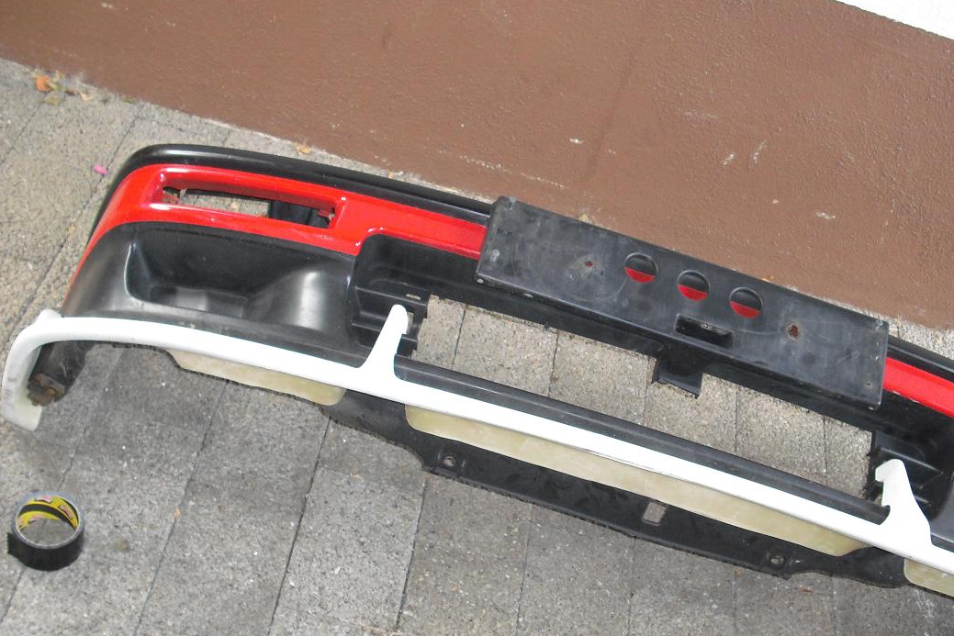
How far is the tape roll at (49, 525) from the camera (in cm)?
168.1
